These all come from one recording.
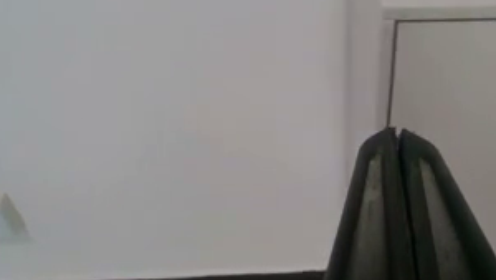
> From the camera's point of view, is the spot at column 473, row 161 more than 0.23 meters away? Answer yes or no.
yes
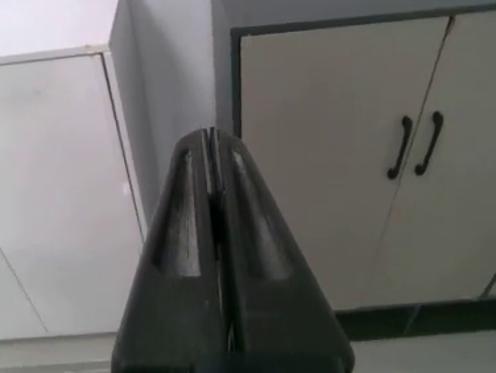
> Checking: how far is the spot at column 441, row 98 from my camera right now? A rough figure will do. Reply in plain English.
I'd say 0.74 meters.
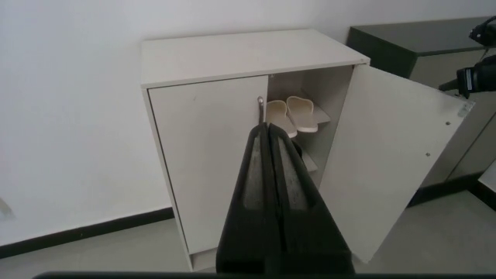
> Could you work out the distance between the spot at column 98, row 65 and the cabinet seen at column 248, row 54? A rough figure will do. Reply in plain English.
That's roughly 0.44 meters.
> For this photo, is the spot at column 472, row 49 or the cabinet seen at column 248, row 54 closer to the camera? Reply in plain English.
That would be the cabinet seen at column 248, row 54.
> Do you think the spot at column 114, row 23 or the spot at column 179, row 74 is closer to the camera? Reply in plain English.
That would be the spot at column 179, row 74.
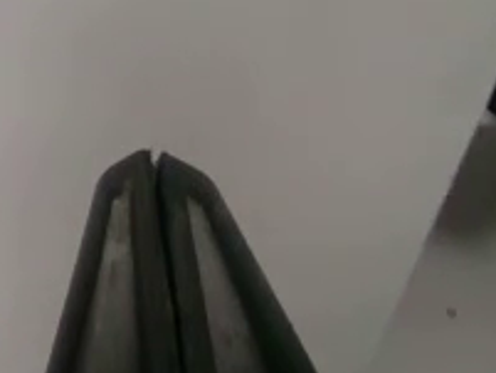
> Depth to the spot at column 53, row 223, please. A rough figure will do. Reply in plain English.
The camera is 0.39 meters from the spot at column 53, row 223.
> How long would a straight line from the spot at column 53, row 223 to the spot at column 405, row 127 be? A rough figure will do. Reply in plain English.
Just about 0.18 meters.
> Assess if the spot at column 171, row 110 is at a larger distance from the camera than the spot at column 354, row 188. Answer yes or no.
no
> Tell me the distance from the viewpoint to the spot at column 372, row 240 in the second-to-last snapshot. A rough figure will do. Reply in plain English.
It's 0.90 meters away.
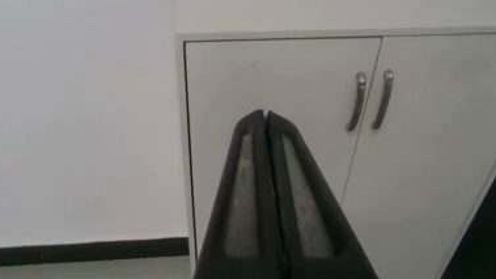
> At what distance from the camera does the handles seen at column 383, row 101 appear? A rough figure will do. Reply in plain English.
Somewhere near 0.64 meters.
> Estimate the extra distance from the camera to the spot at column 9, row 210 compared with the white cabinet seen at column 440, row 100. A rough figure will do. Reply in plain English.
The gap is 0.41 meters.
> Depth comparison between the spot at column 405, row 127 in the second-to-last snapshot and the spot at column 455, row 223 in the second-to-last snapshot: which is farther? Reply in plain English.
The spot at column 455, row 223 in the second-to-last snapshot sits farther back.
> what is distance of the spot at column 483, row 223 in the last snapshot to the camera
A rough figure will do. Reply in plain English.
Roughly 1.05 meters.
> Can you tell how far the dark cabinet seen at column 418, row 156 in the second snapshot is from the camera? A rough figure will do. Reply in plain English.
About 0.83 meters.
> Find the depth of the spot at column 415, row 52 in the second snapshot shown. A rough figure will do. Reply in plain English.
Somewhere near 0.67 meters.
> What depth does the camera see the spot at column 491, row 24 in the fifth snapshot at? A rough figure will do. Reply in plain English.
It's about 0.60 meters away.
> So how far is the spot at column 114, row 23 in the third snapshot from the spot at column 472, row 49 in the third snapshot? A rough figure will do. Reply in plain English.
I get 1.03 meters.
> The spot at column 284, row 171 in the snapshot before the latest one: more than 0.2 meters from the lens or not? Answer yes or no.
yes
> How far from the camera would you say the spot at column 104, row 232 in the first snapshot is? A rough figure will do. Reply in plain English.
The camera is 1.05 meters from the spot at column 104, row 232 in the first snapshot.
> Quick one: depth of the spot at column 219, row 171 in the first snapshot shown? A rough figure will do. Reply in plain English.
Its depth is about 0.94 meters.
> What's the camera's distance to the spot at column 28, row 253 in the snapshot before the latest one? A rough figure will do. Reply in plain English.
Approximately 0.40 meters.
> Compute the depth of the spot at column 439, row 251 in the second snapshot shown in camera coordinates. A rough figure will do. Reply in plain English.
It's 1.09 meters away.
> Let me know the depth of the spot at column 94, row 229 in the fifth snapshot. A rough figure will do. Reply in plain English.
It's about 1.16 meters away.
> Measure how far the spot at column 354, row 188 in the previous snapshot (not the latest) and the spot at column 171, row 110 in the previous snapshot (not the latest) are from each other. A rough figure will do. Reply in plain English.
That's roughly 0.12 meters.
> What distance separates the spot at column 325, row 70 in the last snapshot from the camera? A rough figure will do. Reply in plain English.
Looks like 0.60 meters.
